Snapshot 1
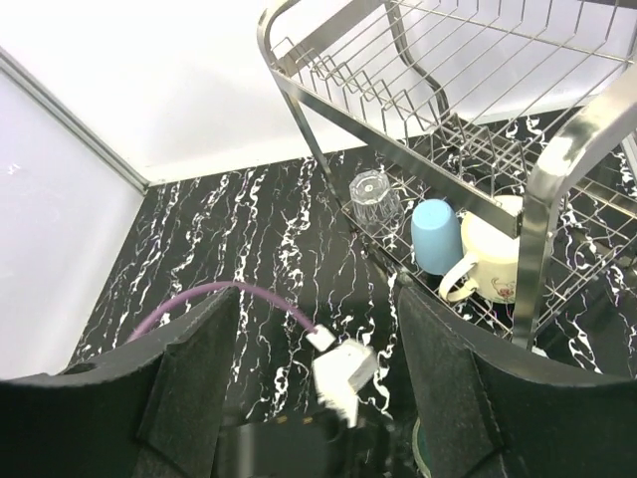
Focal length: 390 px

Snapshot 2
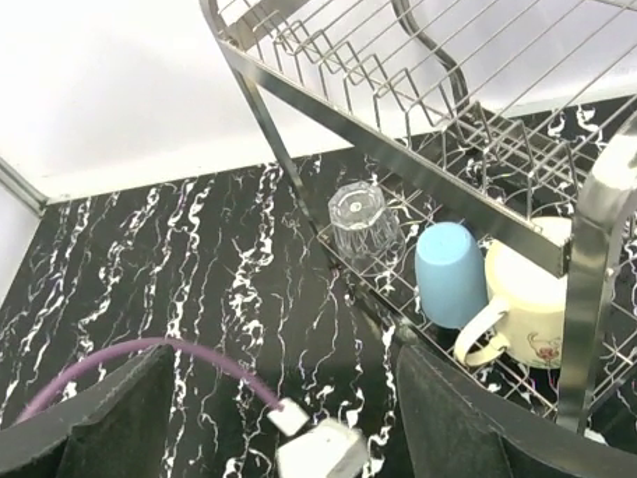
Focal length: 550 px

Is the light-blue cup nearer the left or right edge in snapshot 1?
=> Right
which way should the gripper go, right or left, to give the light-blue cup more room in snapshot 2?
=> Left
